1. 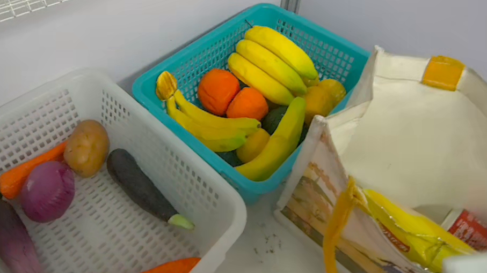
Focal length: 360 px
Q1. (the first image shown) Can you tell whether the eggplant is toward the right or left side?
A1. Left

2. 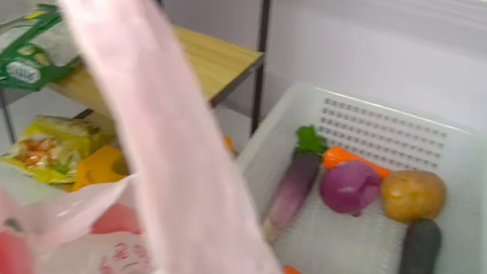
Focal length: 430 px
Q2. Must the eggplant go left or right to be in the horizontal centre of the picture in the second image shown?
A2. Left

